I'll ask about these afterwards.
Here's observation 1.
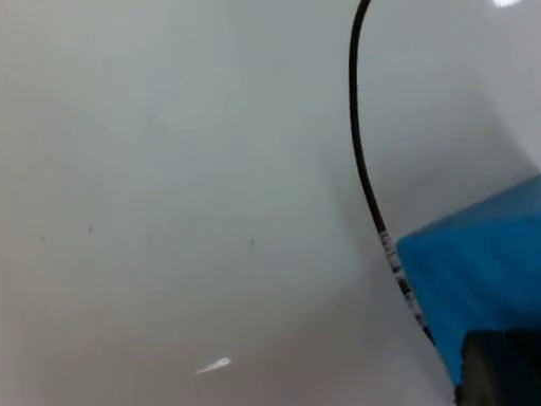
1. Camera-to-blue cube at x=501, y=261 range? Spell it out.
Twelve centimetres.
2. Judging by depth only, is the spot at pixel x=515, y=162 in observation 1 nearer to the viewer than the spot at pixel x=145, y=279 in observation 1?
Nope.
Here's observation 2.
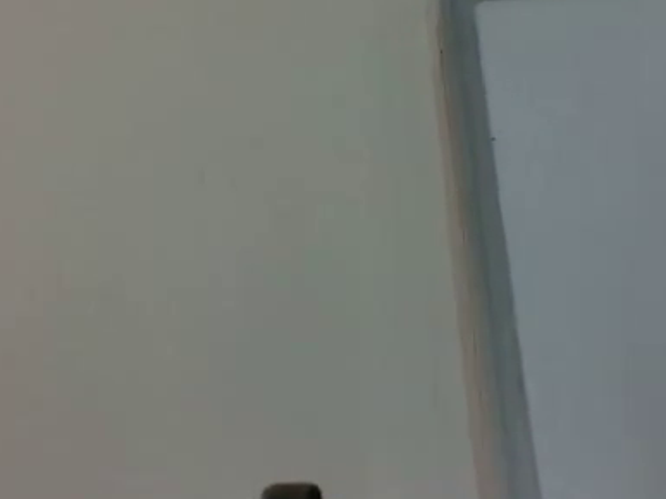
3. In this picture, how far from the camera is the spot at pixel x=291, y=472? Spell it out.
Thirty-nine centimetres.
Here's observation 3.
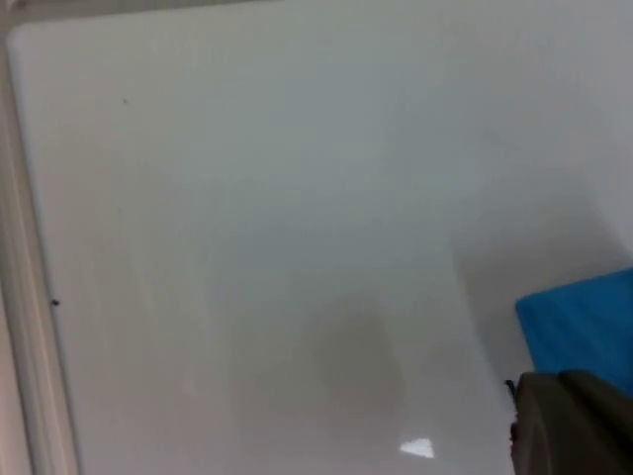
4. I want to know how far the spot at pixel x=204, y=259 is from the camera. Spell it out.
Eighteen centimetres.
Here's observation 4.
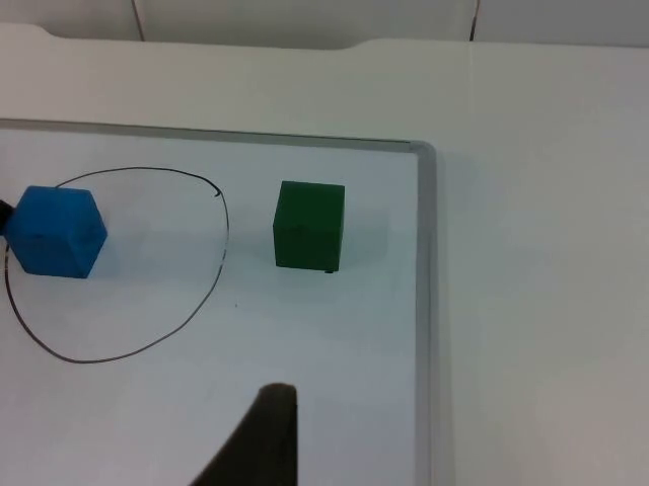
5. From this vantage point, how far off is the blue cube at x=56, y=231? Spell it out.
Forty-four centimetres.
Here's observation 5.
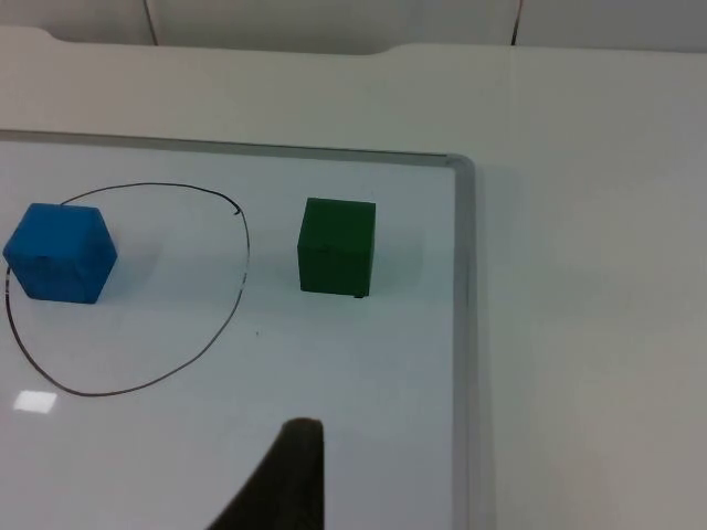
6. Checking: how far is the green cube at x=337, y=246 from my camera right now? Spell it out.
Forty-five centimetres.
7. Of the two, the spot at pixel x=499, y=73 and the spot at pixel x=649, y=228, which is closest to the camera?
The spot at pixel x=649, y=228.
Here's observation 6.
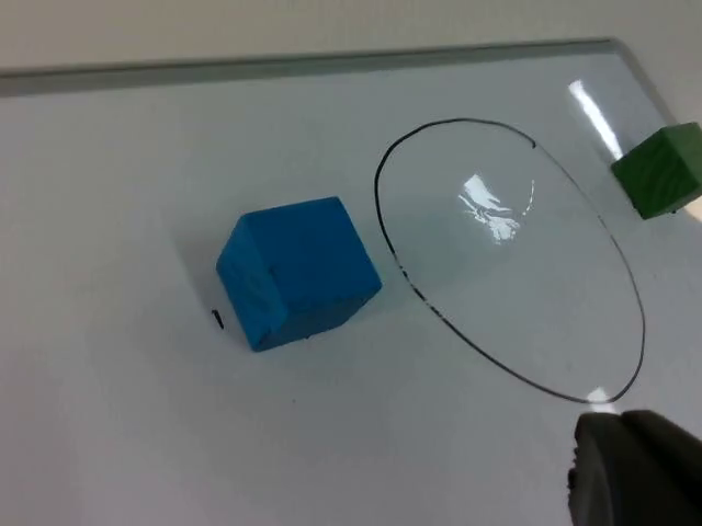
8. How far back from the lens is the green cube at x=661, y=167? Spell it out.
Forty-eight centimetres.
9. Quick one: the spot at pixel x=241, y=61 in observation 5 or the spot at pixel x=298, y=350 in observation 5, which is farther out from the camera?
The spot at pixel x=241, y=61 in observation 5.
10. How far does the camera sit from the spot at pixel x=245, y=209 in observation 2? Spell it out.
Forty-five centimetres.
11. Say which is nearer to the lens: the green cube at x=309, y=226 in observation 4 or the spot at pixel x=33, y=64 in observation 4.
The green cube at x=309, y=226 in observation 4.
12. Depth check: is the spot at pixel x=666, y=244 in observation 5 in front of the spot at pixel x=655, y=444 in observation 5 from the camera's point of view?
Nope.
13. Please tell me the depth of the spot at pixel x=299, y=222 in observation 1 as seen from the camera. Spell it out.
Fifteen centimetres.
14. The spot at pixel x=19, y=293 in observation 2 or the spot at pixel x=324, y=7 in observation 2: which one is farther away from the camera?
The spot at pixel x=324, y=7 in observation 2.
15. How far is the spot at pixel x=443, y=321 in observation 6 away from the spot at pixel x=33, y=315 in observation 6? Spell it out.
Twenty centimetres.
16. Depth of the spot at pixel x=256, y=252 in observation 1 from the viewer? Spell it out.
Fifteen centimetres.
